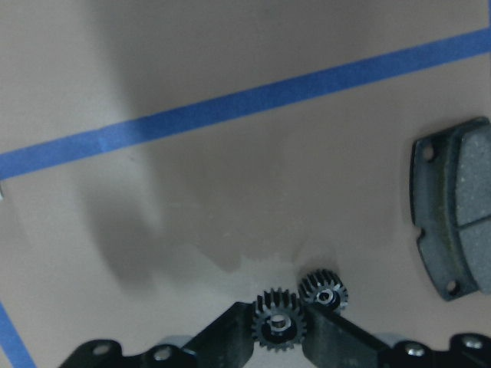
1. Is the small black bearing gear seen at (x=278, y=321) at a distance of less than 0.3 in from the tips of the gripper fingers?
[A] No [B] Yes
[A] No
